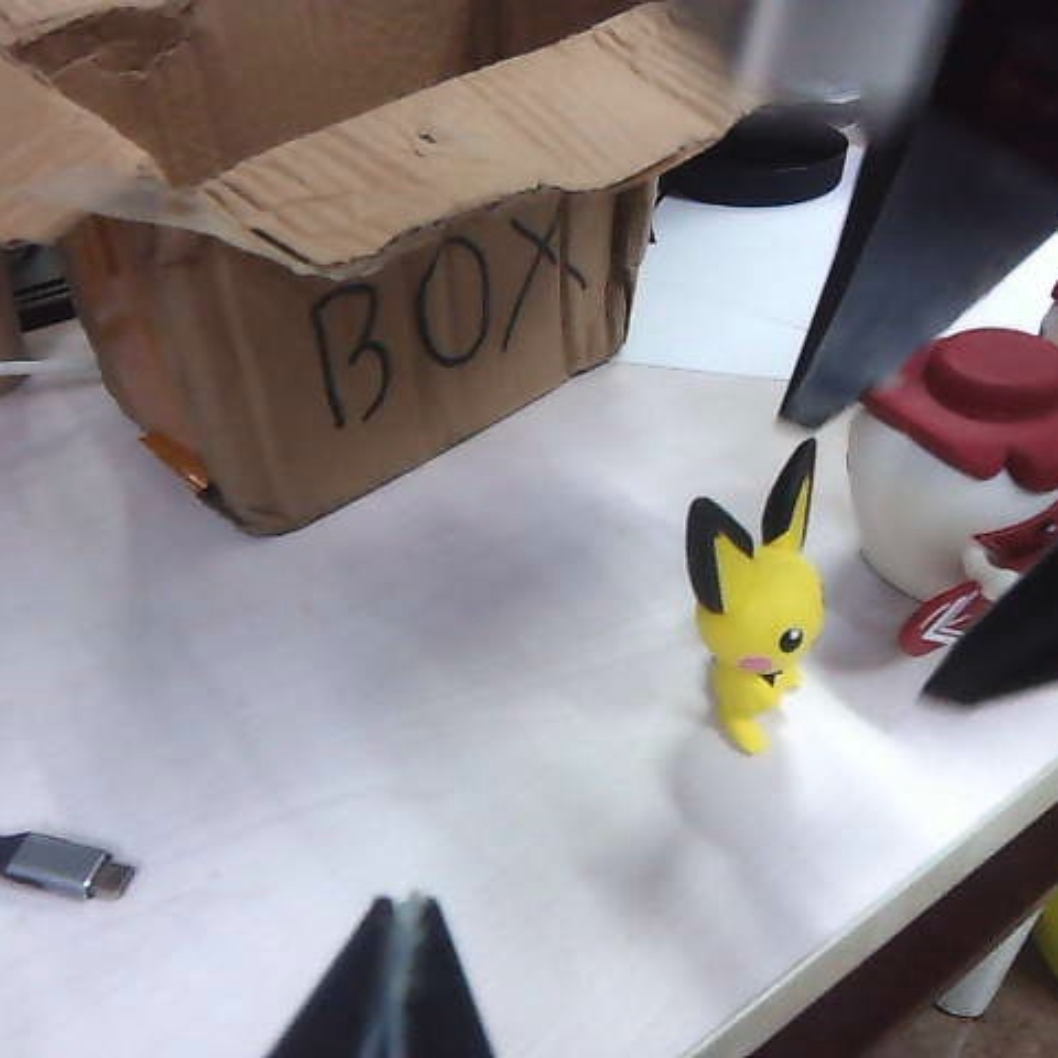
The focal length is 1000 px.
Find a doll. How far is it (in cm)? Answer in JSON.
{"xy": [757, 600], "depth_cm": 23.2}
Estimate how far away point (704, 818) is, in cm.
24.0
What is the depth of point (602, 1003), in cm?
20.7
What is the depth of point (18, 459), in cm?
37.8
